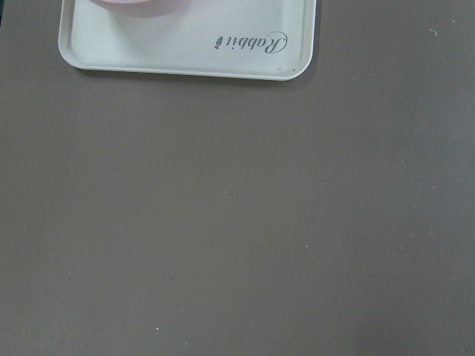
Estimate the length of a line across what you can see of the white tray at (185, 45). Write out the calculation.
Physical size ≈ 31.4 cm
Edge pixels: (58, 40), (313, 40)
Size in pixels = 313 - 58 = 255 px
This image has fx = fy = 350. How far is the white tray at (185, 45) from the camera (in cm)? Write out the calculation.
Distance from the camera = focal length · physical size / size in pixels = 350 · 31.4 / 255 = 43.1 cm
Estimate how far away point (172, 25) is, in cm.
42.5
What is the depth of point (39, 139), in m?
0.428
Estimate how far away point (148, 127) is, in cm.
42.4
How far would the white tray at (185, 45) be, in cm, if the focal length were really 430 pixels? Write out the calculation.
Distance from the camera = focal length · physical size / size in pixels = 430 · 31.4 / 255 = 52.9 cm
